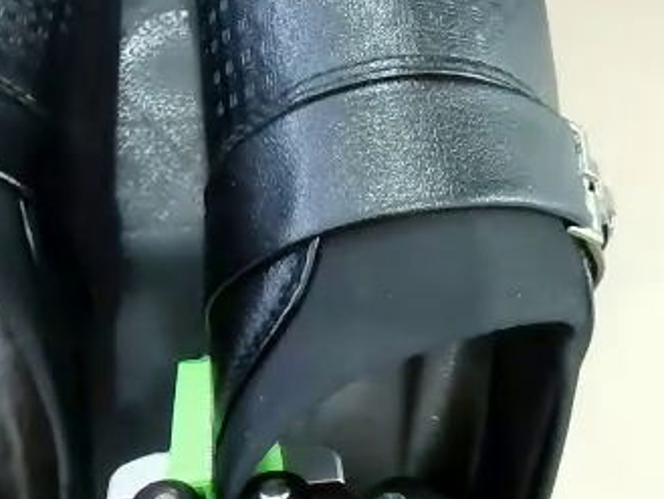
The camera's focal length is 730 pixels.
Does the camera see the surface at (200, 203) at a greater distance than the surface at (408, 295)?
Yes.

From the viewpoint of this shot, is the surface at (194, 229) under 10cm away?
No.

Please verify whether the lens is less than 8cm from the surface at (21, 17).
No.

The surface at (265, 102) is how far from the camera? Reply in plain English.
Maybe 10.7cm.

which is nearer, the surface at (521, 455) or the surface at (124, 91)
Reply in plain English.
The surface at (521, 455) is in front.

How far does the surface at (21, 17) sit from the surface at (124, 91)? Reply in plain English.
Looks like 5.9cm.

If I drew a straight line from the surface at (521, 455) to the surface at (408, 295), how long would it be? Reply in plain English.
It's about 4.4cm.

